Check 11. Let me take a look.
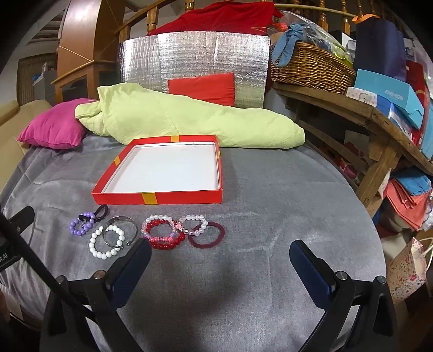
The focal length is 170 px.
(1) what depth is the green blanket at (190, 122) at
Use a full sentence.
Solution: The distance from the camera to the green blanket at (190, 122) is 48.0 cm.
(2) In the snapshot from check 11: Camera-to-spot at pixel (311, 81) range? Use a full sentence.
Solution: The distance from the camera to the spot at pixel (311, 81) comes out to 52.0 cm.
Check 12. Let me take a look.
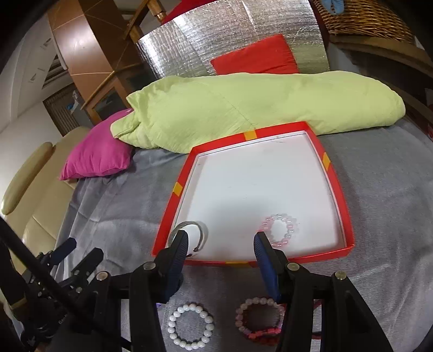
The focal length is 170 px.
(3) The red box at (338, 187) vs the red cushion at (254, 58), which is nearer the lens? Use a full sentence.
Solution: Of the red box at (338, 187) and the red cushion at (254, 58), the lower depth value goes to the red box.
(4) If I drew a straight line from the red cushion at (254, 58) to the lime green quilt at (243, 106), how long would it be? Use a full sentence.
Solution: distance from the red cushion at (254, 58) to the lime green quilt at (243, 106) is roughly 54.0 cm
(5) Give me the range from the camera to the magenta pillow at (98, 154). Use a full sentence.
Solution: Measured from the camera, the magenta pillow at (98, 154) is 49.7 cm away.
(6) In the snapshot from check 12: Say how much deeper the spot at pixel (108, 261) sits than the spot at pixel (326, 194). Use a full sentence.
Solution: Along the optical axis, the spot at pixel (108, 261) is offset behind the spot at pixel (326, 194) by 8.3 cm.
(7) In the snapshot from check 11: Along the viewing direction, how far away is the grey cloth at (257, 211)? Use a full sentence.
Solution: The distance from the camera to the grey cloth at (257, 211) is 28.8 cm.
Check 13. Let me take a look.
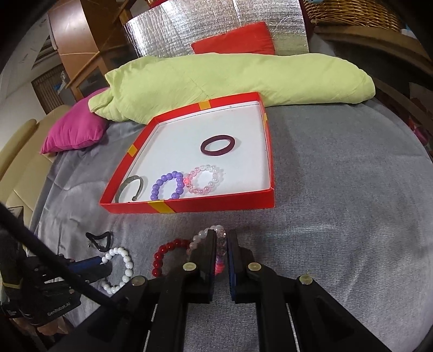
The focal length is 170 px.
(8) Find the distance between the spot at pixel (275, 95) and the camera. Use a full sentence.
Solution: The spot at pixel (275, 95) is at a depth of 29.3 cm.
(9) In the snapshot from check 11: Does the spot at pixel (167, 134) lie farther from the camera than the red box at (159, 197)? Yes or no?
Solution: yes
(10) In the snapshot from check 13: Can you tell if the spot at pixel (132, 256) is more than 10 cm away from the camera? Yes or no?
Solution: yes
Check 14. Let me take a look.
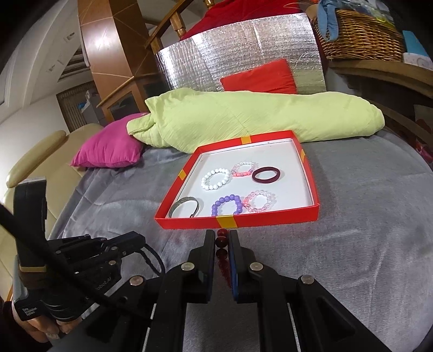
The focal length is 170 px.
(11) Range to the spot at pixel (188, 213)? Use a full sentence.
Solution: The camera depth at the spot at pixel (188, 213) is 30.1 cm.
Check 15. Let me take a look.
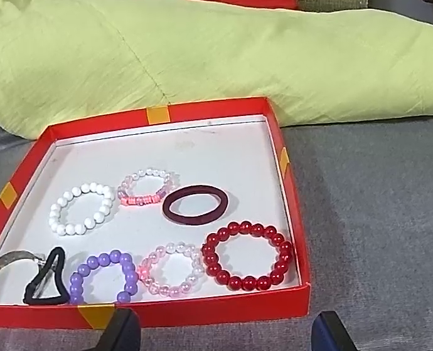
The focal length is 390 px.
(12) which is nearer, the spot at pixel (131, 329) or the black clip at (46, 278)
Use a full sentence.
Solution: Measured from the camera, the closer of the spot at pixel (131, 329) and the black clip at (46, 278) is the spot at pixel (131, 329).
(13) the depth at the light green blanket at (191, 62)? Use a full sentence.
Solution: The distance from the camera to the light green blanket at (191, 62) comes out to 43.6 cm.
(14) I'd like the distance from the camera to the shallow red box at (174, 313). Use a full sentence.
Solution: The z-distance from the camera to the shallow red box at (174, 313) is 22.0 cm.
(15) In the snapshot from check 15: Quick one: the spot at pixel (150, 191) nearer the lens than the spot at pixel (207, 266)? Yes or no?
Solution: no
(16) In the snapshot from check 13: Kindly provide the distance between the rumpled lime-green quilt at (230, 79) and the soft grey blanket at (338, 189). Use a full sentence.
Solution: The soft grey blanket at (338, 189) lies at a distance from the rumpled lime-green quilt at (230, 79) of about 31.3 cm.
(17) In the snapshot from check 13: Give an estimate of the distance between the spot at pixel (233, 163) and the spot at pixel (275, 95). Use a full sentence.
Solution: Measured in 3D, the distance from the spot at pixel (233, 163) to the spot at pixel (275, 95) is 20.4 cm.
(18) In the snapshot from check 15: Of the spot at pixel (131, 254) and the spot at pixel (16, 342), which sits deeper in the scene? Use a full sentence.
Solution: Seen from the camera, of the spot at pixel (131, 254) and the spot at pixel (16, 342) the further one is the spot at pixel (131, 254).
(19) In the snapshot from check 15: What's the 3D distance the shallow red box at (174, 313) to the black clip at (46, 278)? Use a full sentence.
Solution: The shallow red box at (174, 313) and the black clip at (46, 278) are 12.1 cm apart.
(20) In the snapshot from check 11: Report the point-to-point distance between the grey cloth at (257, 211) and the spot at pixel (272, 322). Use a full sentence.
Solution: The 3D distance between the grey cloth at (257, 211) and the spot at pixel (272, 322) comes to 18.6 cm.
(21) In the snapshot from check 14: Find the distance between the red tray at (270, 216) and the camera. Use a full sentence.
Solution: The red tray at (270, 216) is at a depth of 21.0 cm.
